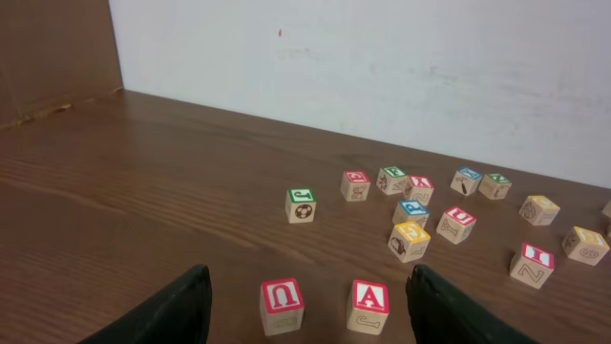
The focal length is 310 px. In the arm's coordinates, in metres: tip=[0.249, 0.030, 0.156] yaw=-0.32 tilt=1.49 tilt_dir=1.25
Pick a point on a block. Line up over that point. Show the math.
Block: pixel (531, 267)
Going straight down, the gripper lands: below the picture
Error right in the picture ≈ 0.260 m
Error up in the picture ≈ 0.167 m
Picture right, in the arm's axes = (cos(yaw), sin(yaw)) = (cos(-0.32), sin(-0.32)) = (0.949, -0.315)
Picture up, in the arm's axes = (-sin(yaw), cos(yaw)) = (0.315, 0.949)
Move = error right · picture right + error up · picture up = 0.260 · (0.949, -0.315) + 0.167 · (0.315, 0.949) = (0.299, 0.077) m
Target = tip + move = (0.249, 0.030) + (0.299, 0.077) = (0.548, 0.107) m
Length of the move = √(0.299² + 0.077²) = 0.309 m
Lined up before the move (within 0.02 m)? 0.309 ≥ 0.02, so no
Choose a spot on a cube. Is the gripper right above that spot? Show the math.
Cube: pixel (584, 244)
Going straight down, the gripper lands: below the picture
Error right in the picture ≈ 0.355 m
Error up in the picture ≈ 0.211 m
Picture right, in the arm's axes = (cos(yaw), sin(yaw)) = (cos(-0.32), sin(-0.32)) = (0.949, -0.315)
Picture up, in the arm's axes = (-sin(yaw), cos(yaw)) = (0.315, 0.949)
Move = error right · picture right + error up · picture up = 0.355 · (0.949, -0.315) + 0.211 · (0.315, 0.949) = (0.403, 0.088) m
Target = tip + move = (0.249, 0.030) + (0.403, 0.088) = (0.652, 0.118) m
Length of the move = √(0.403² + 0.088²) = 0.412 m
Lined up (within 0.02 m)? 0.412 ≥ 0.02, so no
